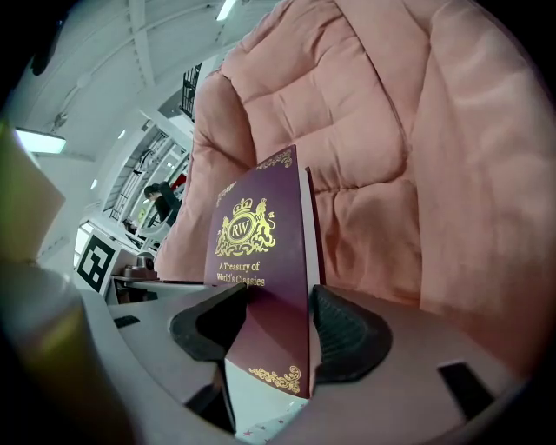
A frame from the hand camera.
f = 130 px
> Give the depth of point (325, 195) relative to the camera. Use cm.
Point (325, 195) appears at a camera distance of 29.1 cm.
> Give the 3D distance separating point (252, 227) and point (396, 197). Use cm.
The distance separating point (252, 227) and point (396, 197) is roughly 21.2 cm.
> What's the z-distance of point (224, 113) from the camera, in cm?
The distance from the camera to point (224, 113) is 29.9 cm.
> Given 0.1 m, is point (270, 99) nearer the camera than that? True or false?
False.
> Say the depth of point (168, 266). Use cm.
Seen from the camera, point (168, 266) lies at a depth of 23.3 cm.
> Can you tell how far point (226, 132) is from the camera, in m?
Along the camera's viewing axis, point (226, 132) is 0.314 m out.
